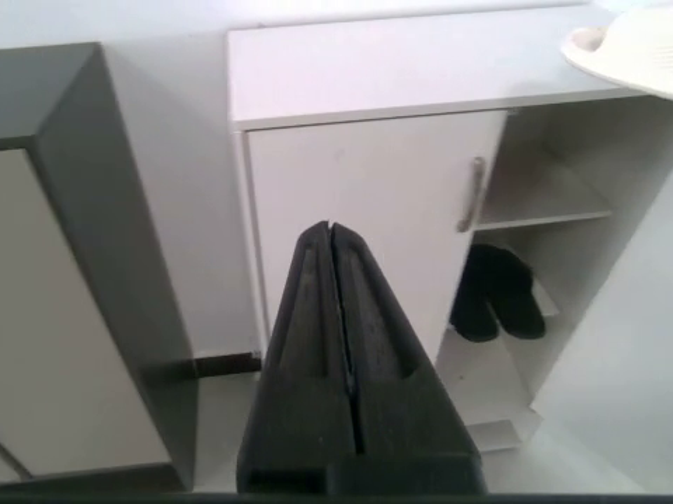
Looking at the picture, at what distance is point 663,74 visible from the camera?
43.5cm

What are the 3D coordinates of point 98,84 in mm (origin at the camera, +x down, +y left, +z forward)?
(-230, 325, 596)

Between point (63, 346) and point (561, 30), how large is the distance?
0.782 meters

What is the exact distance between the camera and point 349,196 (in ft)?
1.661

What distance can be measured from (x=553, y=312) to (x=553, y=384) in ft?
0.468

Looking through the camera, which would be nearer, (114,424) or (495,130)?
(495,130)

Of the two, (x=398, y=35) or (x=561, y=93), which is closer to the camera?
(x=561, y=93)

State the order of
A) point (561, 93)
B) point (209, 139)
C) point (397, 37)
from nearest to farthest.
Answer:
1. point (561, 93)
2. point (397, 37)
3. point (209, 139)

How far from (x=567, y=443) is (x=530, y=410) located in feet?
0.653

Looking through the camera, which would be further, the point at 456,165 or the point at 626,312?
the point at 626,312

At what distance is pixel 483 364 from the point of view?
1.005 m

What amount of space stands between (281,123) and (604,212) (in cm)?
51.1

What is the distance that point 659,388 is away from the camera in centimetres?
71.3

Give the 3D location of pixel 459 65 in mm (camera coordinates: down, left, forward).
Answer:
(-211, -137, 527)

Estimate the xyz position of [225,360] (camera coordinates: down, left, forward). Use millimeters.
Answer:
(269, 275, 1100)

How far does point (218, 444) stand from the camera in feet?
3.283

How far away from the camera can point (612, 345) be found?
0.742 m

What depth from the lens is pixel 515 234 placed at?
3.120 feet

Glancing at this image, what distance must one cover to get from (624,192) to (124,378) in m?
0.764

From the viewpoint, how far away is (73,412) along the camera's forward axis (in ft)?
2.210

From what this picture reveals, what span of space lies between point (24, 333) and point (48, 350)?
42mm

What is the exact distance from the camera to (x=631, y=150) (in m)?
0.650

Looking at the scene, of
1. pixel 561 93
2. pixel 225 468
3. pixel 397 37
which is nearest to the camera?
pixel 561 93
